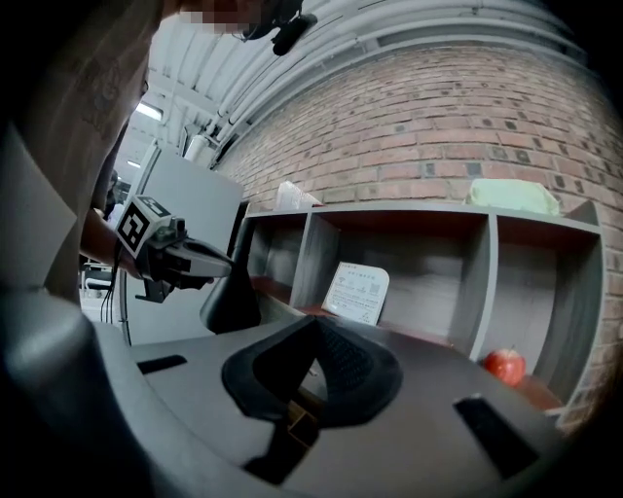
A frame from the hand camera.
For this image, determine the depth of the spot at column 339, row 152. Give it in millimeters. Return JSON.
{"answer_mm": 485}
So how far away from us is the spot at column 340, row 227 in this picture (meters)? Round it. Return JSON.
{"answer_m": 0.37}
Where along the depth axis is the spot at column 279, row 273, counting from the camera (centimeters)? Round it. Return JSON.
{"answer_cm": 52}
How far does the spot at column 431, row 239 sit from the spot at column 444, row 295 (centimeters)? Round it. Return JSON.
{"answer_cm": 12}
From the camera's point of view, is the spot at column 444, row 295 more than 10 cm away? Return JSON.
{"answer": true}
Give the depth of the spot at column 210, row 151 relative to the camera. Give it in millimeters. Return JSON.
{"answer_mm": 2006}
